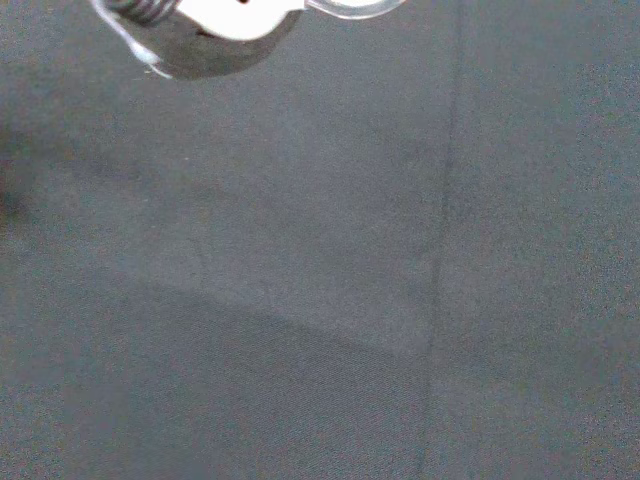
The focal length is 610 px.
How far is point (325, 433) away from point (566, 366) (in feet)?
0.458

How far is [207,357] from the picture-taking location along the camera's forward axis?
0.909ft

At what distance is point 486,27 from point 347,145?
164mm

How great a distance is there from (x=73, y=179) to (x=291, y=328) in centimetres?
12.8

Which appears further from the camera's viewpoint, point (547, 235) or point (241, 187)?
point (547, 235)

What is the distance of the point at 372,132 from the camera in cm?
36.5

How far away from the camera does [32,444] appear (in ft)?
0.797

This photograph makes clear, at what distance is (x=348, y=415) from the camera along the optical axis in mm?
283

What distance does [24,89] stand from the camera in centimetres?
31.4

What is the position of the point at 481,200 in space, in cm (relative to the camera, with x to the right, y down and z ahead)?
(9.4, -2.4, 36.4)

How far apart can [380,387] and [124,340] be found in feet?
0.394

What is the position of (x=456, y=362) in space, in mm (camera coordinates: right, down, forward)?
(68, 62, 311)

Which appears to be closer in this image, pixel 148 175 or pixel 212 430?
pixel 212 430

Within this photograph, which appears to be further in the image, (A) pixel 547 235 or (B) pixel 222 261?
(A) pixel 547 235

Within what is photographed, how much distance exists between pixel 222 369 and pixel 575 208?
241mm

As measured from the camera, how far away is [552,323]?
1.107ft

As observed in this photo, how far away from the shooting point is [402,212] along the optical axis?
1.129 ft

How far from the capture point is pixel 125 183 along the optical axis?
0.305 meters

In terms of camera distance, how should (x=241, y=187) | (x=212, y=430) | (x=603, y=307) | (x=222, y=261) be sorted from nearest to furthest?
(x=212, y=430) < (x=222, y=261) < (x=241, y=187) < (x=603, y=307)

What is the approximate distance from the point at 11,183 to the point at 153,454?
14.3cm

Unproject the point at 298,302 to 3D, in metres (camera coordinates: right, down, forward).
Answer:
(-0.012, 0.030, 0.301)

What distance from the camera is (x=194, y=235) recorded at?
0.993 feet

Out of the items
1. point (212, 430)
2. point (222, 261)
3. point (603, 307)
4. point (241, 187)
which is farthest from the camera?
point (603, 307)
